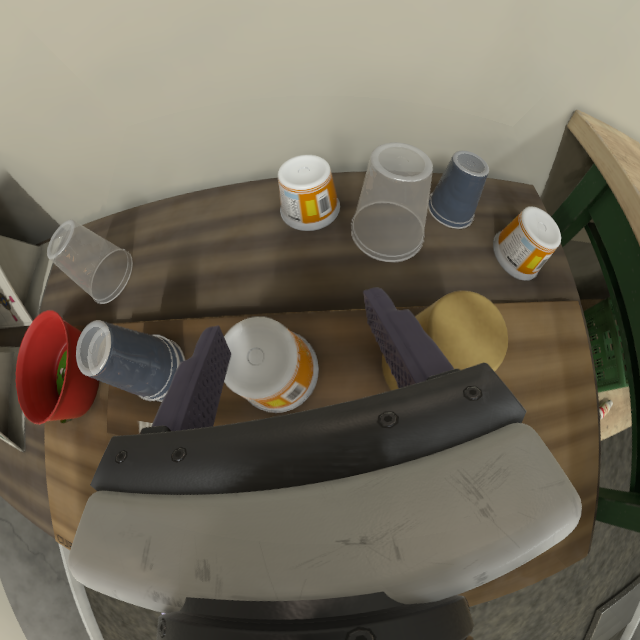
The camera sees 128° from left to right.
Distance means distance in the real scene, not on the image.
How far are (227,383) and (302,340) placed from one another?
87mm

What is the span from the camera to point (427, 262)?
0.316 meters

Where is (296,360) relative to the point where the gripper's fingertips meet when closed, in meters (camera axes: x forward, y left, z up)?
(0.043, 0.002, -0.026)

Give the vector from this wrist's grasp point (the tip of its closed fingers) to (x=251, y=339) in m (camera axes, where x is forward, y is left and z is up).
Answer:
(0.050, 0.035, -0.012)

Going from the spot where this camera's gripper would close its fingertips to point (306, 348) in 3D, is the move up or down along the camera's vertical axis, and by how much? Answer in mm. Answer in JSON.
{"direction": "down", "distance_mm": 22}

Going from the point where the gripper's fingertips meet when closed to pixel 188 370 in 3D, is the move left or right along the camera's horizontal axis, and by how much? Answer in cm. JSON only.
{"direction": "left", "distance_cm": 4.3}

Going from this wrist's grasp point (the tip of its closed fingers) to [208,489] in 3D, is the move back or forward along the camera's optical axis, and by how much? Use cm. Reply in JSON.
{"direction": "back", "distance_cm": 10.3}

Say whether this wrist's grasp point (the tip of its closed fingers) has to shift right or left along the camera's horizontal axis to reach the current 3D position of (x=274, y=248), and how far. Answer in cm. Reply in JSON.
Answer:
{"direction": "left", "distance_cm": 4.1}

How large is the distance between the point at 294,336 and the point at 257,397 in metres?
0.053

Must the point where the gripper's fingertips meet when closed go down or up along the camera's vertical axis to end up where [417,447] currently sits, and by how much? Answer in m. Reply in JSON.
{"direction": "down", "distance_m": 0.023}

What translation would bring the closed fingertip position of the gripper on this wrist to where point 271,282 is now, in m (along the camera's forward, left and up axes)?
(0.171, 0.042, 0.045)

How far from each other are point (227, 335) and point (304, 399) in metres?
0.093

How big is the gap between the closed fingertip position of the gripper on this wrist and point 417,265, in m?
0.218

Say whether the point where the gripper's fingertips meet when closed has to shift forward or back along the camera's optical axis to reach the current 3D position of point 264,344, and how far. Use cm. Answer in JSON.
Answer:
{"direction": "forward", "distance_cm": 4.8}

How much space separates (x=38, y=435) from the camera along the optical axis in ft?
0.914

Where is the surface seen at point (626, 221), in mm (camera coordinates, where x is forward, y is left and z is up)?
(216, -431, 139)

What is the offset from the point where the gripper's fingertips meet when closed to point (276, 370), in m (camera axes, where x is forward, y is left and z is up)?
(0.042, 0.016, -0.033)

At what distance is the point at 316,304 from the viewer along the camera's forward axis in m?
0.310

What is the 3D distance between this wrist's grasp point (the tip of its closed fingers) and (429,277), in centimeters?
21.7

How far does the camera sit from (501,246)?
0.981ft
